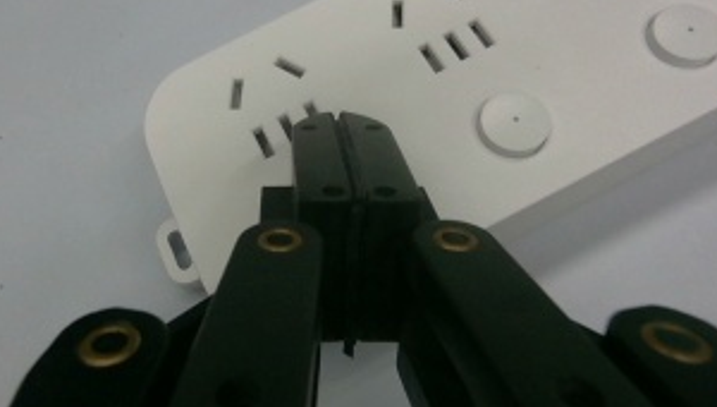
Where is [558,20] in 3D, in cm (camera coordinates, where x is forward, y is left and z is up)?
(12.0, -4.4, 4.1)

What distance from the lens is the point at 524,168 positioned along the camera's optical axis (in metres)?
0.109

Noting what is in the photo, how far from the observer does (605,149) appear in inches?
4.34

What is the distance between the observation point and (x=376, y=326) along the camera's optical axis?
0.090 meters

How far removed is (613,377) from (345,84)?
7.9 centimetres

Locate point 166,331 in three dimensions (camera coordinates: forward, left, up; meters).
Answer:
(0.062, 0.024, -0.016)

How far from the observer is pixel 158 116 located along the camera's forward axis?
116 millimetres

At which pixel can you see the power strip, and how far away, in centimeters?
(512, 53), 11.8 centimeters

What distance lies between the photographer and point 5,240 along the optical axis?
0.140 m

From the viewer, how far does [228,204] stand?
0.356 ft

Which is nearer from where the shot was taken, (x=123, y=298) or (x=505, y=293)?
(x=505, y=293)

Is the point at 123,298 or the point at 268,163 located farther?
the point at 123,298

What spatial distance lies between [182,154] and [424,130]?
2.10 inches

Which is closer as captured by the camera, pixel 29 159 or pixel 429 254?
pixel 429 254

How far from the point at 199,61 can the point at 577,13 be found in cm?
8.7

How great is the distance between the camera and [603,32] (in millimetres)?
119

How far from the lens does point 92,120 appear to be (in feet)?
0.496

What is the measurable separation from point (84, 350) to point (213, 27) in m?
0.126
